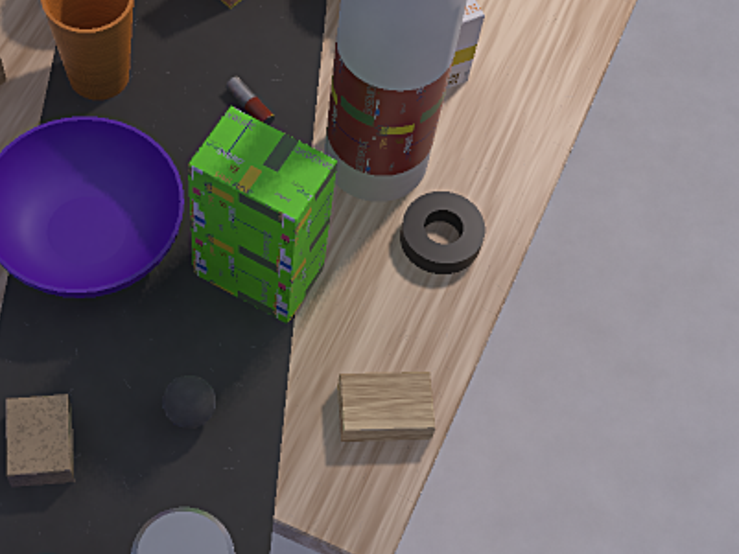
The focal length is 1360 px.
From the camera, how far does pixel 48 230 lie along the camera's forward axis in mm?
1083

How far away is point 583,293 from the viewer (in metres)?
2.03

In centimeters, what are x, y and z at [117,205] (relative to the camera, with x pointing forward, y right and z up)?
(109.9, -20.6, 5.9)

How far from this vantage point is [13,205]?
1077 millimetres

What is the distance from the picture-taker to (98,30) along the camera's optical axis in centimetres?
105.5

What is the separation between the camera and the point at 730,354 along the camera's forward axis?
6.582ft

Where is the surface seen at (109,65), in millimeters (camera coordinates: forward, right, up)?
(1106, -212, 173)

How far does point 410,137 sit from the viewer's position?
1051 mm

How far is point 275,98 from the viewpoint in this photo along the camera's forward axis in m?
1.17

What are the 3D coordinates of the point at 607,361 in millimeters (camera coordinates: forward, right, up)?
(1982, 344, -123)

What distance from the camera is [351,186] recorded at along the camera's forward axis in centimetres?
111.9

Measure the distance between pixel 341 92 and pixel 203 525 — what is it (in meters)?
0.35

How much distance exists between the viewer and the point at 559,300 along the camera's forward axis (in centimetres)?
202.2
